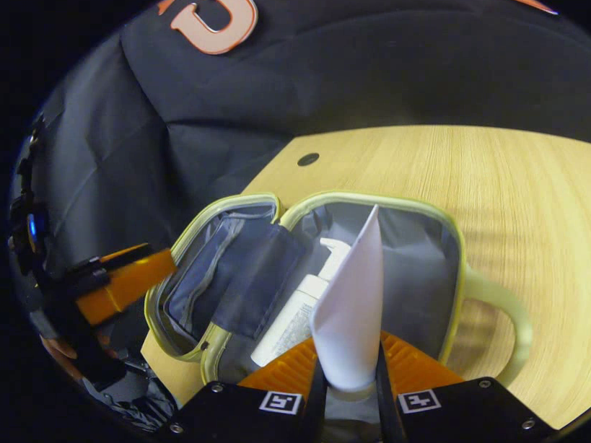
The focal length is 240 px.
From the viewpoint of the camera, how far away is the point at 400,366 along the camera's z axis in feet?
0.27

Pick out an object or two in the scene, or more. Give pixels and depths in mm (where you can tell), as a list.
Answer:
- white pump bottle [298,312]: 210 mm
- looped handle [511,309]
- wooden table [568,218]
- white tube [351,299]

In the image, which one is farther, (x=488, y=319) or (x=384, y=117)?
(x=384, y=117)

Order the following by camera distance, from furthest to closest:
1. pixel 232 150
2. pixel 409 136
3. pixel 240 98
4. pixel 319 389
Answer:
pixel 232 150, pixel 240 98, pixel 409 136, pixel 319 389

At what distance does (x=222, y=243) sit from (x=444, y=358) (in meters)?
0.33

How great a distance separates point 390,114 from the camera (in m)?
0.39

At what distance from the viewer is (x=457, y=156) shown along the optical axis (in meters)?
0.30

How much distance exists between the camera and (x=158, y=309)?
29.1 centimetres

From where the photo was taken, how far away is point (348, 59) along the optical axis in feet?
1.02

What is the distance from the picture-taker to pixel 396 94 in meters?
0.34

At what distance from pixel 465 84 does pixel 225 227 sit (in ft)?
1.62

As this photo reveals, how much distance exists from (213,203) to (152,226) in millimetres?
514

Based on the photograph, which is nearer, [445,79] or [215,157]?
[445,79]

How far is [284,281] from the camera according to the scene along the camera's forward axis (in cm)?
26.6

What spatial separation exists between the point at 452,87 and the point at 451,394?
454 millimetres

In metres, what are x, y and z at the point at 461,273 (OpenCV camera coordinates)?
(0.126, 0.046, 0.139)

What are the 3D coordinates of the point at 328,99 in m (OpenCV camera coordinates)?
(0.054, -0.288, 0.418)

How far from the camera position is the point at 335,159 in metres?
0.45
